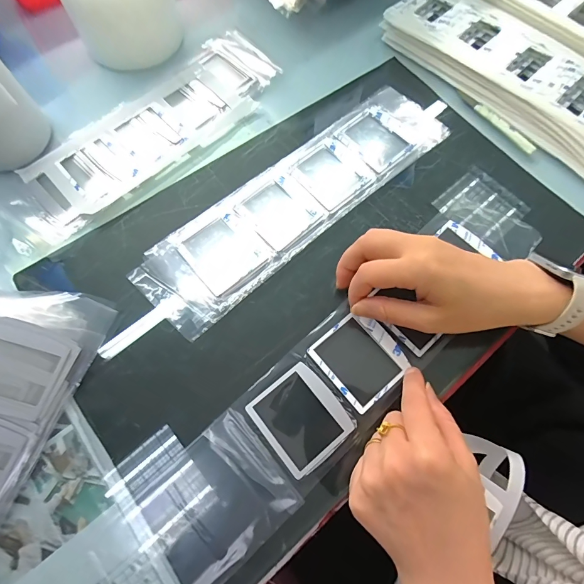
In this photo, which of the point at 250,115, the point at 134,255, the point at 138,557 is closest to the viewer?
the point at 138,557

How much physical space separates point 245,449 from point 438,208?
278mm

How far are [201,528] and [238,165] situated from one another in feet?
1.04

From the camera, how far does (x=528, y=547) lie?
11.36 inches

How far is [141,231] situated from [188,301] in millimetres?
87

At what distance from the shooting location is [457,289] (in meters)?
0.24

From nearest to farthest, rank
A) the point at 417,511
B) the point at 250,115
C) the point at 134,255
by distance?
1. the point at 417,511
2. the point at 134,255
3. the point at 250,115

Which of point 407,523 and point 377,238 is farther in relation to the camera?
point 377,238

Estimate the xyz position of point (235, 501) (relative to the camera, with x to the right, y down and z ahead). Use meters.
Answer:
(-0.042, 0.156, 0.262)

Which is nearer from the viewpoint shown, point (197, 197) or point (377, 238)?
point (377, 238)

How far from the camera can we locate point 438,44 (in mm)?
377

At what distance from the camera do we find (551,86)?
360mm

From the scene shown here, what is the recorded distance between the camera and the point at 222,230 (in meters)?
0.32

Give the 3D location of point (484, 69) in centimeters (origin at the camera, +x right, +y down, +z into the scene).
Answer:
(20.1, -23.2, 36.6)

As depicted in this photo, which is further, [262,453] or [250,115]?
[250,115]

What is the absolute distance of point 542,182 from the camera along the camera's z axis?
0.35m

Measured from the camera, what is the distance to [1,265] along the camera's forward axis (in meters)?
0.33

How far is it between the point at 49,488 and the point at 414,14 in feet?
1.90

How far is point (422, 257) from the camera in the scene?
0.24 meters

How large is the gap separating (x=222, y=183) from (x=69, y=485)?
28.5 centimetres

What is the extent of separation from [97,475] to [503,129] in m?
0.49

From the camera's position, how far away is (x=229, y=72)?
39.3 centimetres

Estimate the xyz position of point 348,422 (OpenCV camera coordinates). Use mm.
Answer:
(44, 101, 272)
